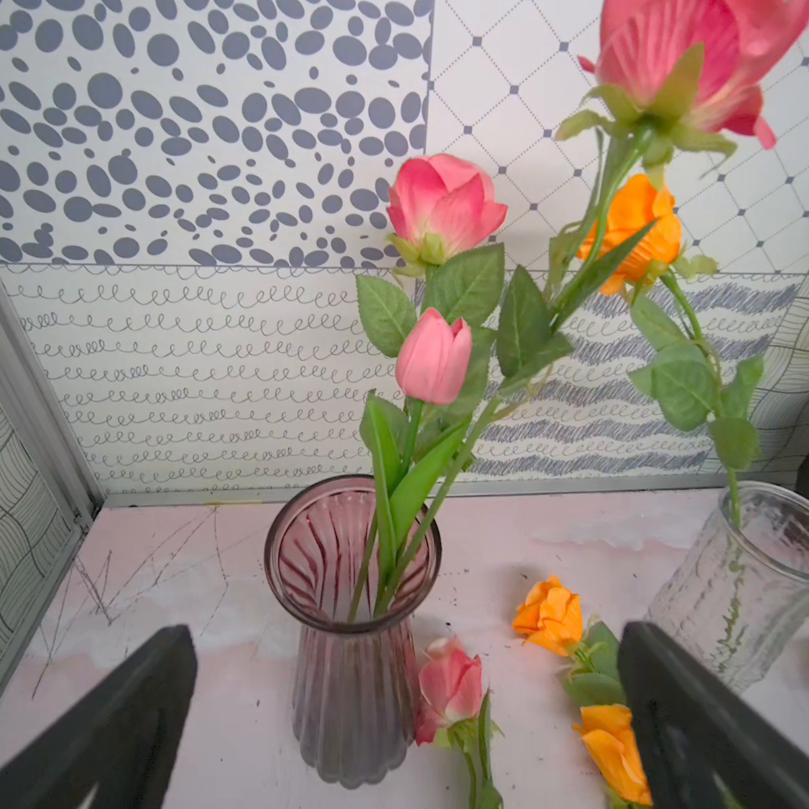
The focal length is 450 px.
<question>By how much, and which way, is the pink tulip seen at 439,346 off to the side of the gripper?</question>
<answer>right 17mm</answer>
<question>Along the gripper's forward direction, how far do the fingertips have left to the orange tulip seen at 547,621?</question>
<answer>211mm</answer>
<question>The orange tulip seen at 547,621, left of the hand or right of it?</question>
<answer>right</answer>
<question>Determine the axial distance between the fingertips and the pink tulip seen at 439,346.</question>
<answer>149mm</answer>
